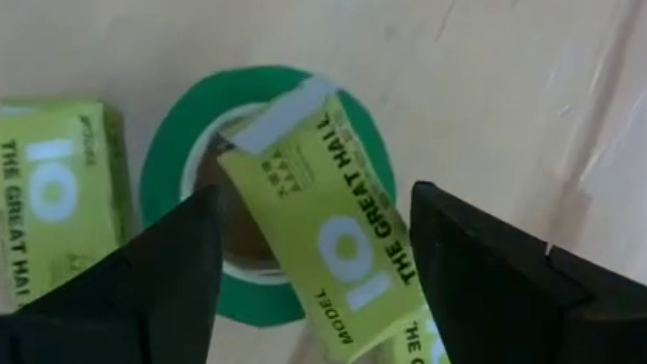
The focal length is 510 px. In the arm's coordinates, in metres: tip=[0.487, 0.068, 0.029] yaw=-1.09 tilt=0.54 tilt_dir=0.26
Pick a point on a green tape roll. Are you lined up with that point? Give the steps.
Green tape roll: at (256, 301)
Going straight down, the gripper lands at: (328, 215)
Error right in the image ≈ -0.014 m
Error up in the image ≈ -0.020 m
Image right, in the arm's axes = (cos(yaw), sin(yaw)) = (cos(-1.09), sin(-1.09)) = (0.462, -0.887)
Image up, in the arm's axes = (-sin(yaw), cos(yaw)) = (0.887, 0.462)
Move = error right * image right + error up * image up = -0.014 * (0.462, -0.887) + (-0.020) * (0.887, 0.462) = (-0.024, 0.003) m
Target = tip + move = (0.487, 0.068) + (-0.024, 0.003) = (0.463, 0.071) m
Length of the move = sqrt((-0.024)^2 + 0.003^2) = 0.024 m
Lined up (within 0.02 m)? 0.024 >= 0.02, so no
